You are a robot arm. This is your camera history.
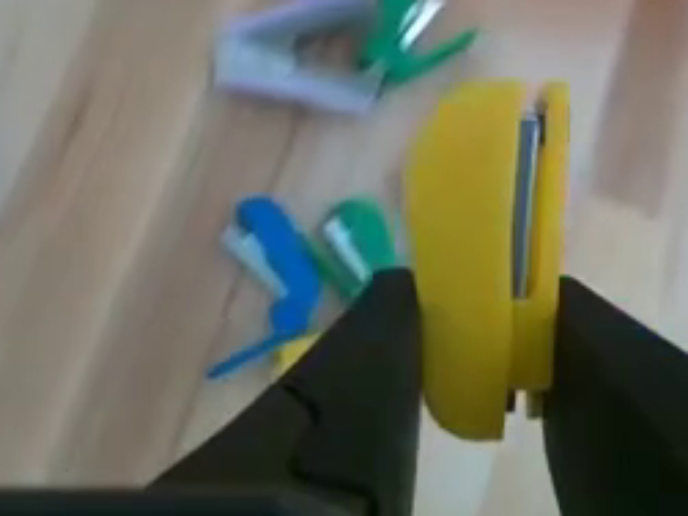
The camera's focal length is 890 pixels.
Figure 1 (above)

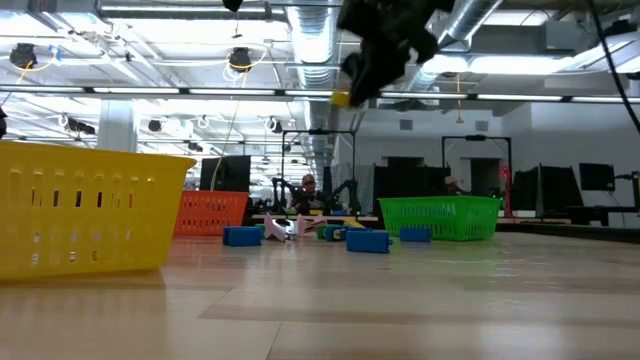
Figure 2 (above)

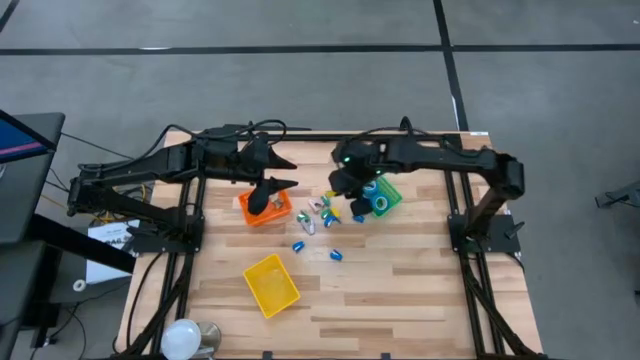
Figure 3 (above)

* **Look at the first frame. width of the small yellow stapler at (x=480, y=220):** 1.6 centimetres.
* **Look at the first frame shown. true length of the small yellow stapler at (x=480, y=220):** 3.8 centimetres.
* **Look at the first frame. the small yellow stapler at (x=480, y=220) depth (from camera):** 9.3 centimetres.
